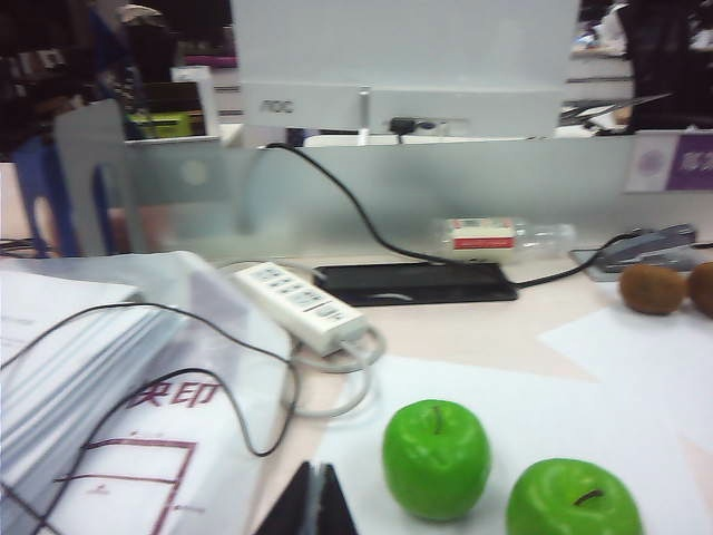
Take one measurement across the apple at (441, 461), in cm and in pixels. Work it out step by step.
Physical size ≈ 7.4 cm
Edges: (382, 461), (490, 461)
Size in the image = 490 - 382 = 108 px
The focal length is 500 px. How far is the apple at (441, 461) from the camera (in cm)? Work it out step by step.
Depth = focal length × physical size / size in the image = 500 × 7.4 / 108 = 34.3 cm
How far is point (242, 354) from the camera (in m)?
0.479
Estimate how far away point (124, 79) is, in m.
0.762
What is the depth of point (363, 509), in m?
0.375
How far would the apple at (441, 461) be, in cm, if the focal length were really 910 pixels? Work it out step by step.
Depth = focal length × physical size / size in the image = 910 × 7.4 / 108 = 62.4 cm
